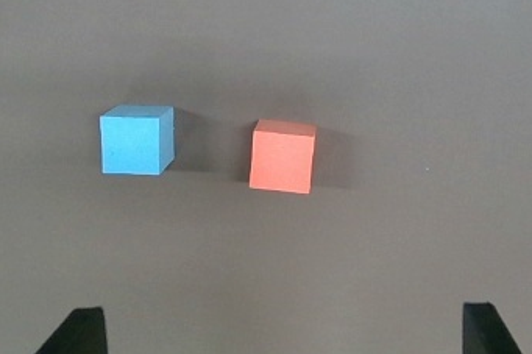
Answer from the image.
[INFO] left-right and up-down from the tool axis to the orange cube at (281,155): 28 mm left and 50 mm down.
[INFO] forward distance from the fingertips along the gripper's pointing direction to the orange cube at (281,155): 439 mm.
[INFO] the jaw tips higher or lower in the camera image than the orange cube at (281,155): Lower.
